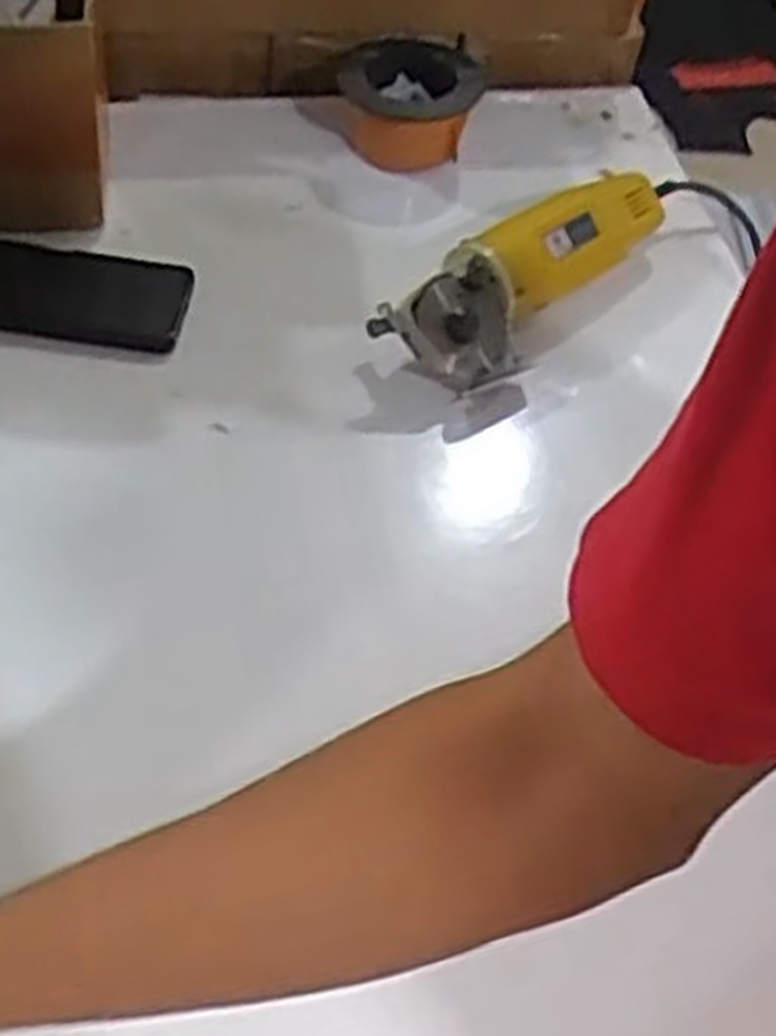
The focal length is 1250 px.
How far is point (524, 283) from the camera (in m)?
0.799
